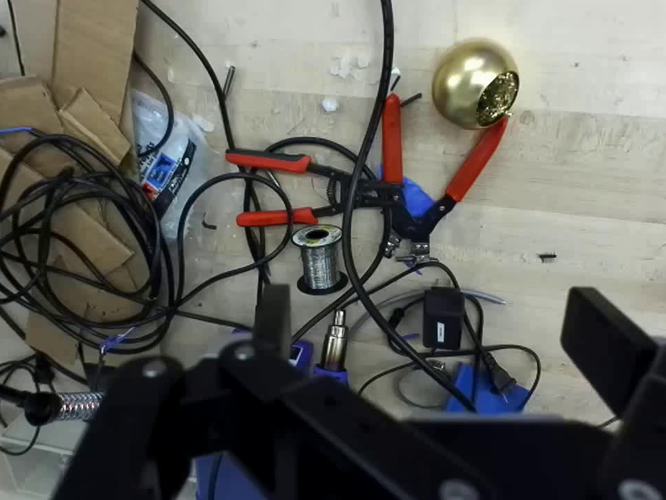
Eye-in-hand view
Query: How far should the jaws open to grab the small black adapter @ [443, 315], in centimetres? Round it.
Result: That'd be about 4 centimetres.
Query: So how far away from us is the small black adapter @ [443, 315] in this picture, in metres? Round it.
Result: 0.49 metres.
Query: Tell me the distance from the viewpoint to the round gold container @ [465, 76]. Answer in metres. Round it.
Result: Looks like 0.38 metres.
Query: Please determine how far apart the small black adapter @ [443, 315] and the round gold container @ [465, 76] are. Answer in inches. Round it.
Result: About 9 inches.
